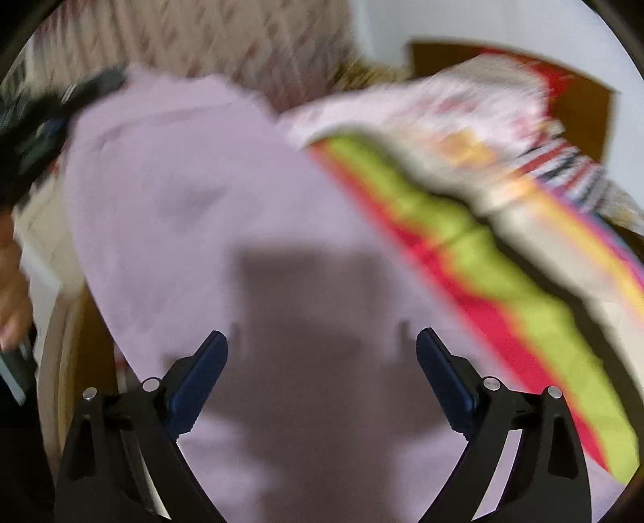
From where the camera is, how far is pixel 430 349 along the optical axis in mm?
97

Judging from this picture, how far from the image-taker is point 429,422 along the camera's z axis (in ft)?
0.351

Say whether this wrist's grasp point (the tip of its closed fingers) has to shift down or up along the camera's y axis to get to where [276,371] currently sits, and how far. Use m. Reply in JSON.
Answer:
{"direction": "down", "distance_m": 0.026}

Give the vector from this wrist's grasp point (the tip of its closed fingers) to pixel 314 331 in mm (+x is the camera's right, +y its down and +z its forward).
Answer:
(-8, 4, 18)

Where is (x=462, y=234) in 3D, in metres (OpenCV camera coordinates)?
(0.128, -0.029, 0.207)

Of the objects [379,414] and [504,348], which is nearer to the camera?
[379,414]

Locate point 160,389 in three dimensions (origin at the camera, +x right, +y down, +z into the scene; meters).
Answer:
(-0.055, 0.041, 0.061)

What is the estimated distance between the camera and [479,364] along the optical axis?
11.9cm

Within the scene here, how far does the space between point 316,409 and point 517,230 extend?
254 mm

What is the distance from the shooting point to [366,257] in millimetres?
173

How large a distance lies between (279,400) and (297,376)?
18mm

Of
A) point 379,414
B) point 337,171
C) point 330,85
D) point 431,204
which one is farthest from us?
point 330,85

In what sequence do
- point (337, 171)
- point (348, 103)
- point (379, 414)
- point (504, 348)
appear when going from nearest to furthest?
point (379, 414) < point (504, 348) < point (337, 171) < point (348, 103)

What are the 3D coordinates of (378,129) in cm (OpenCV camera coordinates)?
(8.6, -22.5, 36.2)

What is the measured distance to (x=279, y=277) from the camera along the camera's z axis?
17.4 cm

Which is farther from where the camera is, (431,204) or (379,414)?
(431,204)

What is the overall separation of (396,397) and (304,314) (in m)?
0.076

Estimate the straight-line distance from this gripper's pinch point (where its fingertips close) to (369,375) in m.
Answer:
0.034

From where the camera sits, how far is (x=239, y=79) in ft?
4.103

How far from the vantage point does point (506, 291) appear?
16.6 cm

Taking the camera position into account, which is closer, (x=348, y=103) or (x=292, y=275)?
(x=292, y=275)

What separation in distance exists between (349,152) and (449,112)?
89.4cm

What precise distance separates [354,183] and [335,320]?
0.573ft

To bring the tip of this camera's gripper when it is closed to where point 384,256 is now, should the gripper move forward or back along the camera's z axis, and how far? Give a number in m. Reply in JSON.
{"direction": "forward", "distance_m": 0.041}

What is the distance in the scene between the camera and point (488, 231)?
0.208 m

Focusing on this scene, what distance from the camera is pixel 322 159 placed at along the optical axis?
30.8 cm

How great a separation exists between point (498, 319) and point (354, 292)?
11.6 centimetres
